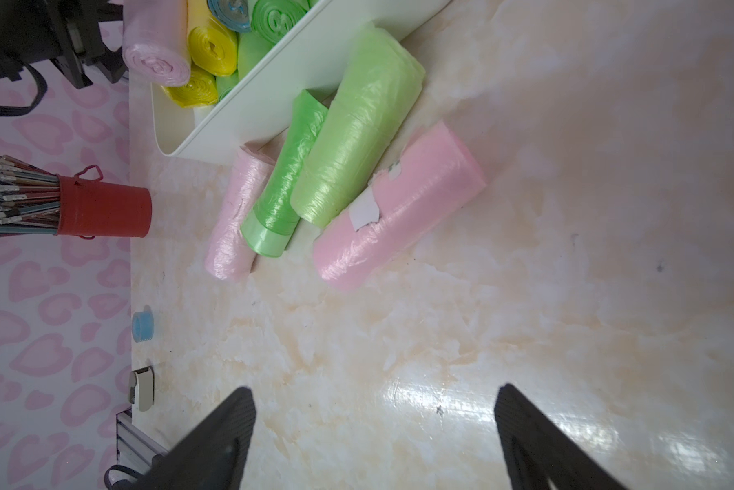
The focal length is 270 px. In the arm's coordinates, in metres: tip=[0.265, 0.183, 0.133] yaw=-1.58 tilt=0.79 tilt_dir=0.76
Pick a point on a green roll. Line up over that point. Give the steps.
Green roll: pixel (355, 141)
Spot straight below the gripper: (469, 334)
Gap right in the picture ≈ -0.065 m
Gap up in the picture ≈ 0.129 m
Picture right, in the arm's axes = (cos(yaw), sin(yaw)) = (cos(-1.58), sin(-1.58)) = (-0.009, -1.000)
Picture up, in the arm's axes = (-sin(yaw), cos(yaw)) = (1.000, -0.009)
Move = gap right · picture right + gap up · picture up = -0.065 · (-0.009, -1.000) + 0.129 · (1.000, -0.009) = (0.130, 0.064) m
Target = tip + move = (0.265, 0.183) + (0.130, 0.064) = (0.395, 0.247) m
Distance to move = √(0.130² + 0.064²) = 0.145 m
Lined up before moving (within 0.02 m)? 0.145 ≥ 0.02, so no
